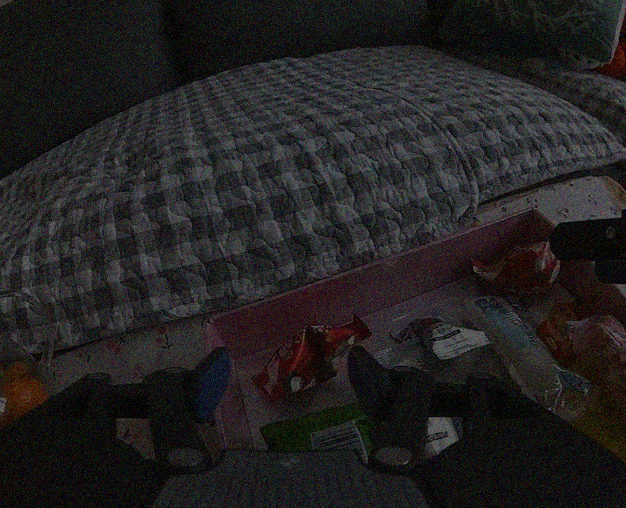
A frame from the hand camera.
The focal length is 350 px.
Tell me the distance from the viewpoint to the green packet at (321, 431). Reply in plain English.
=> Approximately 14.2 cm.
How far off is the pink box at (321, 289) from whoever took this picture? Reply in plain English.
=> 20.8 cm or so.
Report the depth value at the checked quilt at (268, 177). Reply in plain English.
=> 26.8 cm.
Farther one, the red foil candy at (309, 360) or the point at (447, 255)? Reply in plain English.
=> The point at (447, 255) is further away.
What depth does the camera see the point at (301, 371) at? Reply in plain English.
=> The camera is 17.9 cm from the point at (301, 371).
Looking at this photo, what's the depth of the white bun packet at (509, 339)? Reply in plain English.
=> It's about 17.0 cm away.
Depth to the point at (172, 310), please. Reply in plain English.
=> Roughly 23.3 cm.
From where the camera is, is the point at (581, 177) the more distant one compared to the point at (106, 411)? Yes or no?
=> yes
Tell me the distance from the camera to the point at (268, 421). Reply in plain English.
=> It's about 18.9 cm away.
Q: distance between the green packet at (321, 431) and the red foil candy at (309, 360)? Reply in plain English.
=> Around 4.6 cm.
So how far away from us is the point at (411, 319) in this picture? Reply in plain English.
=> About 22.8 cm from the camera.
